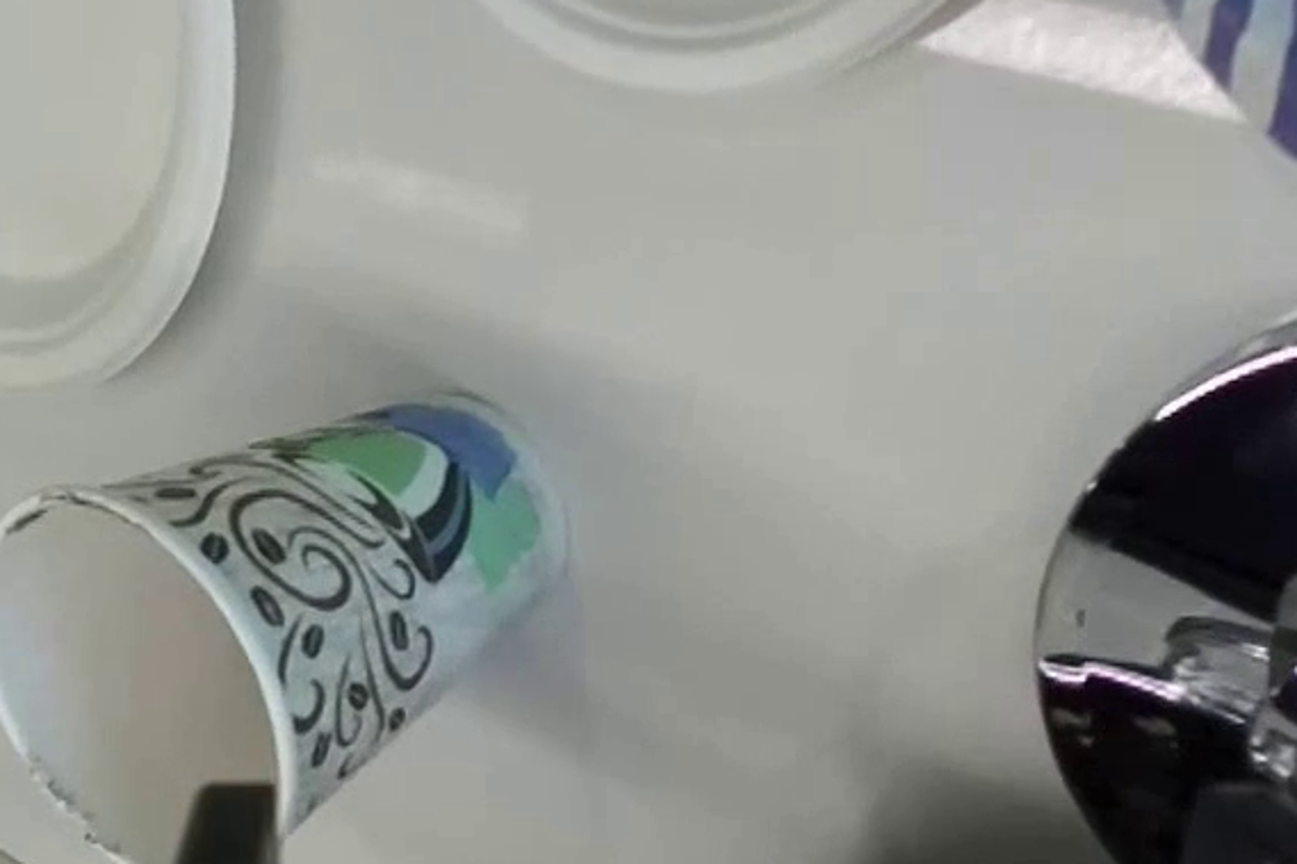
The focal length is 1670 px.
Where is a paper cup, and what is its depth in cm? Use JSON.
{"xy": [247, 602], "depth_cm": 30.1}
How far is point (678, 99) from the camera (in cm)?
32.8
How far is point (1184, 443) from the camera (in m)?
0.284
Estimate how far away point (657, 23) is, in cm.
31.8
